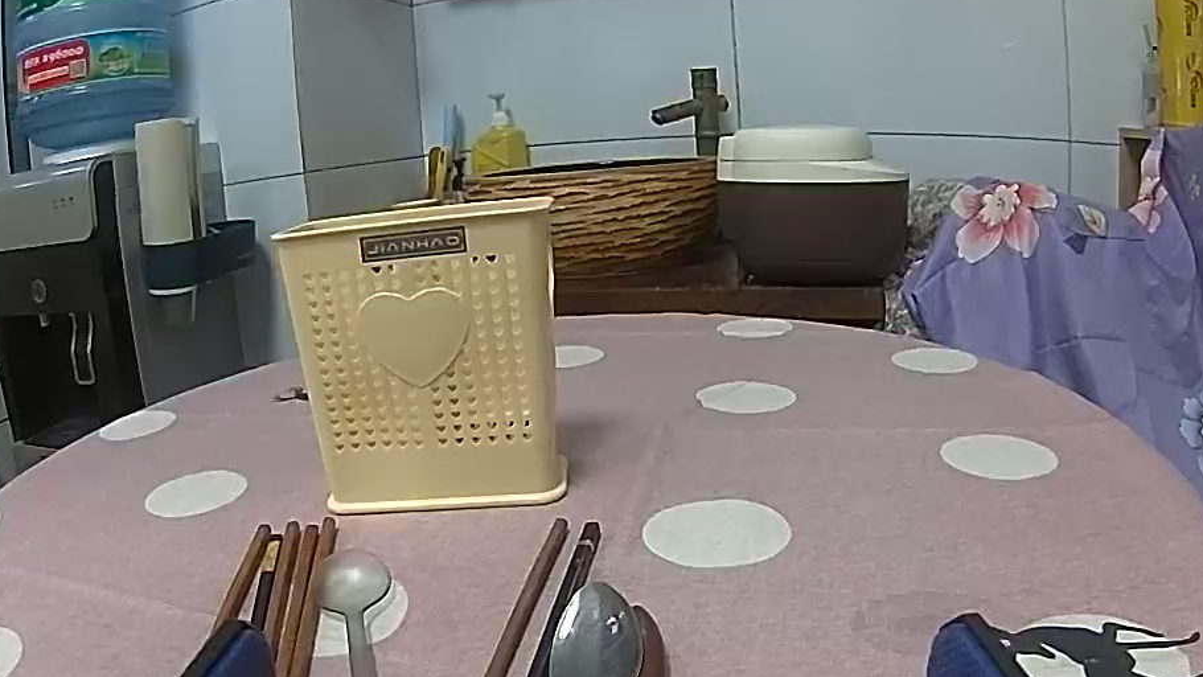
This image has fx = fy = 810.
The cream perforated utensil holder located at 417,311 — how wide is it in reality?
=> 13.1 cm
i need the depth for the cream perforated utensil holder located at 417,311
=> 39.3 cm
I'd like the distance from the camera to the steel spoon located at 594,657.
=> 26.4 cm
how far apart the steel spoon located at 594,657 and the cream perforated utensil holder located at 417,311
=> 20.3 cm
